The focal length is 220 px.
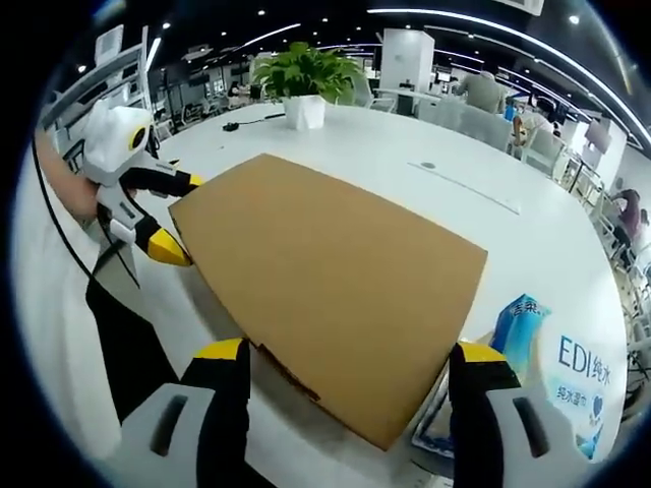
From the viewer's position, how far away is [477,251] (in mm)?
144

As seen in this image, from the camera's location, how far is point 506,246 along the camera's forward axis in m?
0.281

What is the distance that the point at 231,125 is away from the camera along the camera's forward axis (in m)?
0.746

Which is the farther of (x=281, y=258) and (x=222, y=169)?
(x=222, y=169)

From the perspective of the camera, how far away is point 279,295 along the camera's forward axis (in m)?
0.121

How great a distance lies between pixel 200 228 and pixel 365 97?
2.693 meters

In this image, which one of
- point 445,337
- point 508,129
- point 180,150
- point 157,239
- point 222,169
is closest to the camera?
point 445,337

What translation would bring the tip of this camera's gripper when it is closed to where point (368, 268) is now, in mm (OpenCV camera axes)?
(6, -43, 8)

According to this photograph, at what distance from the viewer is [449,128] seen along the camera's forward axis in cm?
96.7

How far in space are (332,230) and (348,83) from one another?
0.673 metres

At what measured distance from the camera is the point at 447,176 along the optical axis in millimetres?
433

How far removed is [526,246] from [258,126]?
0.972 meters

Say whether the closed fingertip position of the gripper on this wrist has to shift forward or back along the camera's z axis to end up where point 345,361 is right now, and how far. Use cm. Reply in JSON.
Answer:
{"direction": "back", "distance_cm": 3.2}

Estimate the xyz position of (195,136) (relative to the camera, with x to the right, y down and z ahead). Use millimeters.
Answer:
(-751, -581, 803)

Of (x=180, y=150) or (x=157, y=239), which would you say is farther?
(x=180, y=150)

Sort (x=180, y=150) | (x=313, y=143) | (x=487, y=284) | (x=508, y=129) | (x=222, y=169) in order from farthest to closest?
1. (x=508, y=129)
2. (x=180, y=150)
3. (x=313, y=143)
4. (x=222, y=169)
5. (x=487, y=284)

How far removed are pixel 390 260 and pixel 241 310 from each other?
0.099 meters

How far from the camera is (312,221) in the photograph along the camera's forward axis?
16.7 centimetres

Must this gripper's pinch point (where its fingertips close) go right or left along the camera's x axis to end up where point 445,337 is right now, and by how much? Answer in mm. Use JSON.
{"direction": "right", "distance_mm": 47}

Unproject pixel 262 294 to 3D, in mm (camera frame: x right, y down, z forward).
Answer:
(-47, 27, 121)

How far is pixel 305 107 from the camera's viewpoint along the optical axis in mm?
589

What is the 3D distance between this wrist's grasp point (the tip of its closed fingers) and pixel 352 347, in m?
0.028

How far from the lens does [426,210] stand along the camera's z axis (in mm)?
334

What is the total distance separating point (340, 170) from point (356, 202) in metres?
0.273

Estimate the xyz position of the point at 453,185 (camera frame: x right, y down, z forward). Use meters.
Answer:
(0.242, -0.138, 0.406)

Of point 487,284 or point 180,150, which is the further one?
point 180,150
